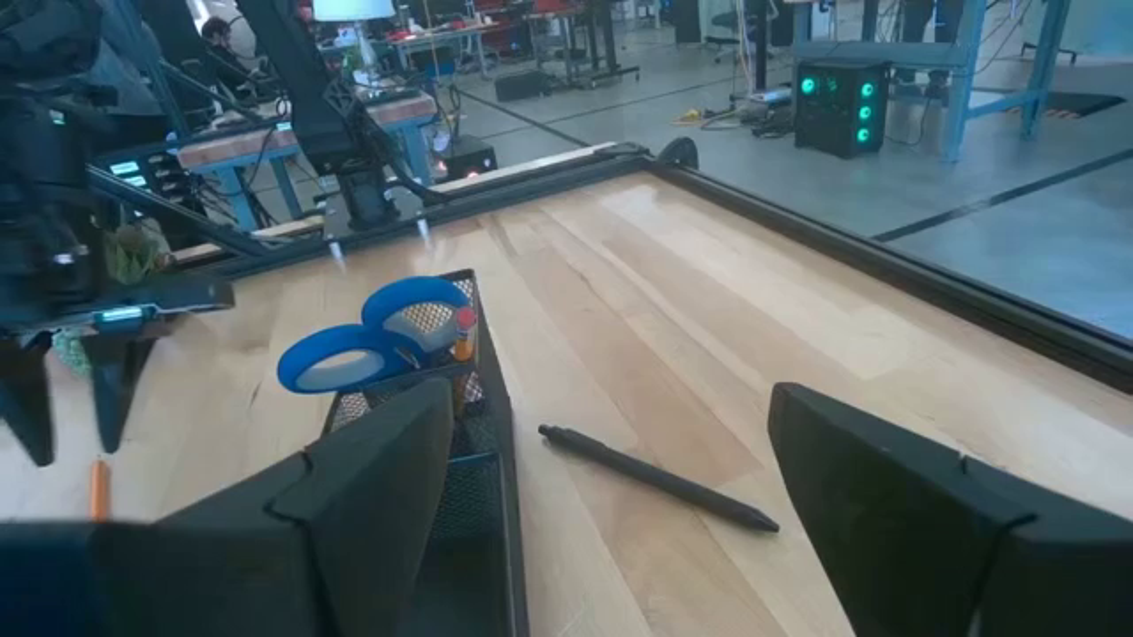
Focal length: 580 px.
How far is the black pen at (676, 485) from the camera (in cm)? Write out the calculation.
Actual size: about 14.8 cm
Endpoints: (538, 427), (778, 529)
Apparent size = sqrt((778 - 538)^2 + (529 - 427)^2) = 261 px
Depth = focal length * actual size / apparent size = 580 * 14.8 / 261 = 32.9 cm
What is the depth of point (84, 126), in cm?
34.1
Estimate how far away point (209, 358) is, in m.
0.524
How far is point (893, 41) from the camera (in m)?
3.179
